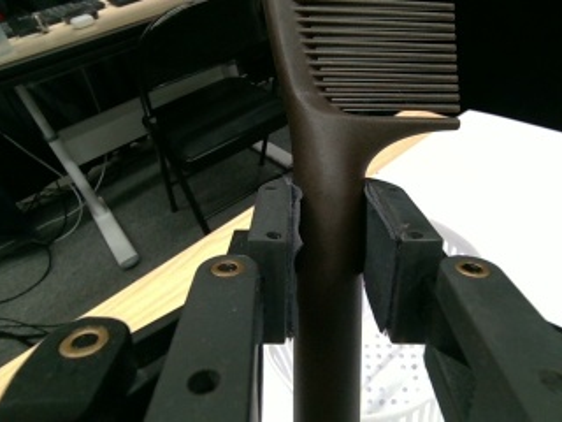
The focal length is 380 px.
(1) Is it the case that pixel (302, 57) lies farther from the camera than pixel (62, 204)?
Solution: No.
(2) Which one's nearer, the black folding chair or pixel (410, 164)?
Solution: Pixel (410, 164), by the look of it.
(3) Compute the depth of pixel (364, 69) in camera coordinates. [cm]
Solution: Roughly 10.2 centimetres.
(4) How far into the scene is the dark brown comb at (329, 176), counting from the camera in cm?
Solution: Looks like 9.8 centimetres.
